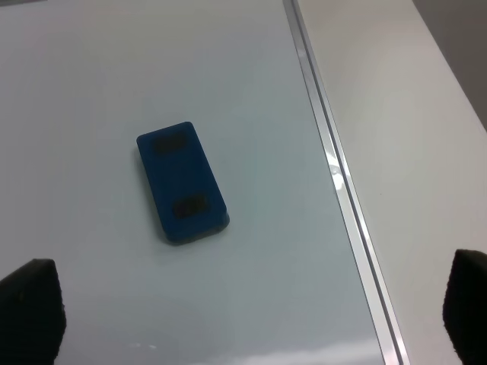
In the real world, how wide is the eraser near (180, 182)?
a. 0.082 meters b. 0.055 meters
b.
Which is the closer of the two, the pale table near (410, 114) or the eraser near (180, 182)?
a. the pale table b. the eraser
b.
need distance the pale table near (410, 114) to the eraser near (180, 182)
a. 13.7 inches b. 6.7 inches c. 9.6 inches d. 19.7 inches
c.
